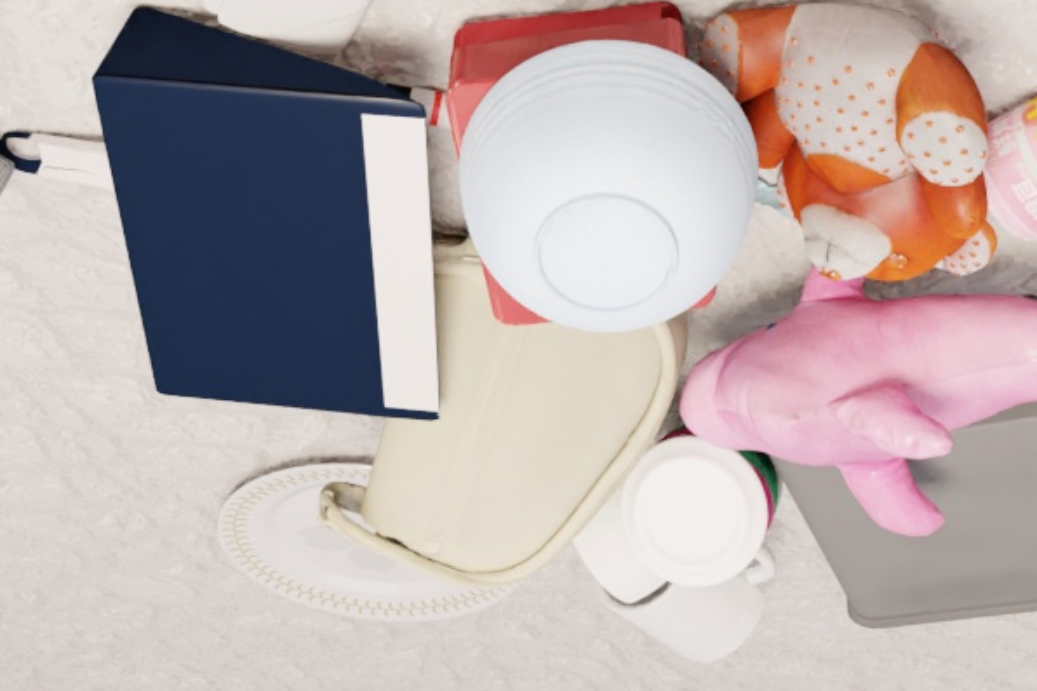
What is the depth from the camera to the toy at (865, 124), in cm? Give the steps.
Opposite edges: (710, 72), (970, 72)
True span across the view ≈ 13.4 cm
Apparent span = 970 - 710 = 260 px
Focal length ≈ 1600 px
Depth = focal length × true span / apparent span = 1600 × 13.4 / 260 = 82.5 cm
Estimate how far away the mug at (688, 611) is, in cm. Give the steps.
Opposite edges: (607, 604), (771, 572)
True span across the view ≈ 12.2 cm
Apparent span = √((771 - 607)² + (604 - 572)²) = 167 px
Depth = focal length × true span / apparent span = 1600 × 12.2 / 167 = 116.9 cm
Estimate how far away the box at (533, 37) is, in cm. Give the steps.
Opposite edges: (539, 13), (539, 323)
True span across the view ≈ 16.3 cm
Apparent span = 323 - 13 = 310 px
Depth = focal length × true span / apparent span = 1600 × 16.3 / 310 = 84.1 cm
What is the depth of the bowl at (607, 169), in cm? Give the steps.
Opposite edges: (457, 179), (756, 179)
True span across the view ≈ 14.3 cm
Apparent span = 756 - 457 = 299 px
Depth = focal length × true span / apparent span = 1600 × 14.3 / 299 = 76.5 cm
